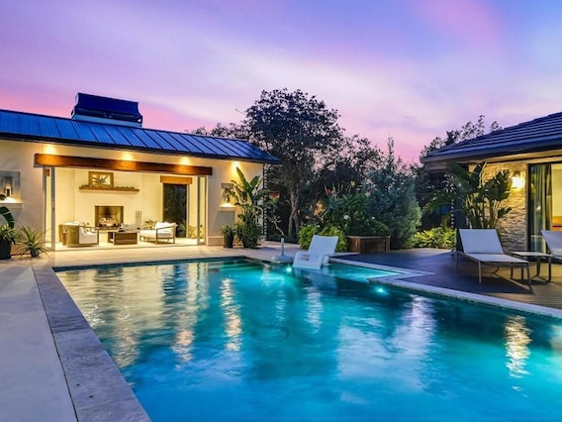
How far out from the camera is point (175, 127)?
87.6 ft

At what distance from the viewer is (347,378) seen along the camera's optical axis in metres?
4.37

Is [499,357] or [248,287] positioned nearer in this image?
[499,357]

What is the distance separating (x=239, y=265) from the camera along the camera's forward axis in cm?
1217

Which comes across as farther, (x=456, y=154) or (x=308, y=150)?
(x=308, y=150)

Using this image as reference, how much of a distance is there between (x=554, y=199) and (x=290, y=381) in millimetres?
9903

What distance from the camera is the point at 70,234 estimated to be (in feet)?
52.3

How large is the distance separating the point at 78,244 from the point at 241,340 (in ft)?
41.7

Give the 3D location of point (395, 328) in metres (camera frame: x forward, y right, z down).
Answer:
(6.03, 1.64, 1.68)

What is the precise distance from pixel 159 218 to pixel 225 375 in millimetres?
17900

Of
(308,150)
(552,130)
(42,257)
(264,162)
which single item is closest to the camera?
(552,130)

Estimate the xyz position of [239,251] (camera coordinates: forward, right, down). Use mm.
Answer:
(14634, -1419, 1389)

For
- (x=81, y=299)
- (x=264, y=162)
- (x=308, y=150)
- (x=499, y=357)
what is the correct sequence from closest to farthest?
(x=499, y=357), (x=81, y=299), (x=264, y=162), (x=308, y=150)

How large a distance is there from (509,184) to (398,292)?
16.6ft

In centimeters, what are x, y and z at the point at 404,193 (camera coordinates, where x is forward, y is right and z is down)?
(1462, 428, -60)

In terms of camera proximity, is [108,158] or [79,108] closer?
[108,158]

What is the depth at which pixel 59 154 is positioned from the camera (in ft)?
44.7

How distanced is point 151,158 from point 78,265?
569 cm

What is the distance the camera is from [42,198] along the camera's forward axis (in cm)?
1323

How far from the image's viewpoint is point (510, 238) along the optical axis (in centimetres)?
1176

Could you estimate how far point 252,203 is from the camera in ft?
52.8

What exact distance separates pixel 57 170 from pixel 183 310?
14.5 metres

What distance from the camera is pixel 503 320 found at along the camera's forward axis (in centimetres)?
619
